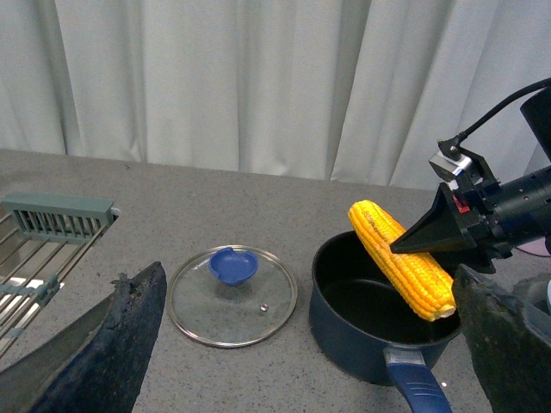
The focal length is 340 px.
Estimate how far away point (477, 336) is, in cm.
8.7
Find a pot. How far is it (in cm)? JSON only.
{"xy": [402, 357], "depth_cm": 31.0}
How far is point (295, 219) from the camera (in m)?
0.612
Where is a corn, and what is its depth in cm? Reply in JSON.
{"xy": [417, 277], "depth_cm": 28.8}
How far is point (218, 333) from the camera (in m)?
0.402
